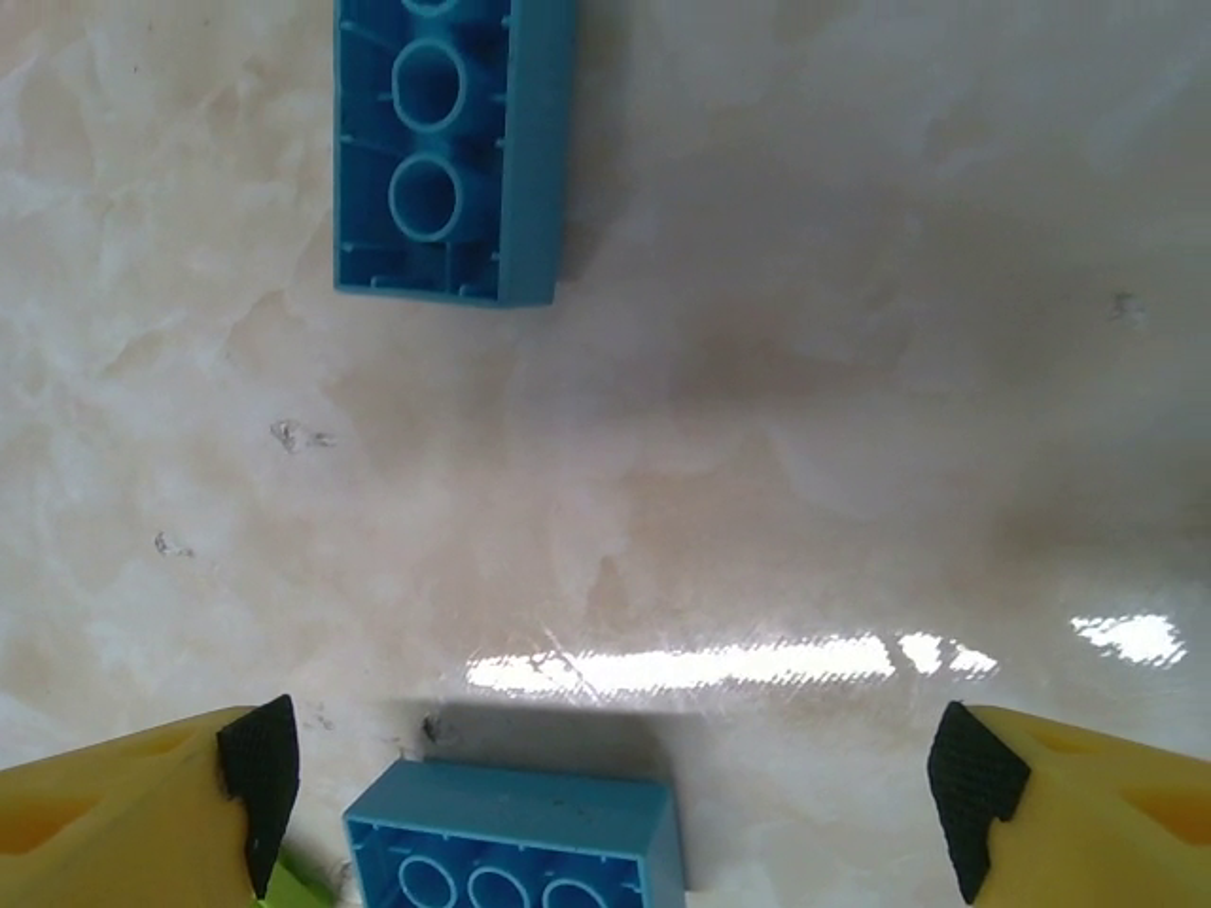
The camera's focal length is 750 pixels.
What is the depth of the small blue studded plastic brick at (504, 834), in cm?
15.2
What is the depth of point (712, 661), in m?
0.139
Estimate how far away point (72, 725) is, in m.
0.210
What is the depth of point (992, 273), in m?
0.110
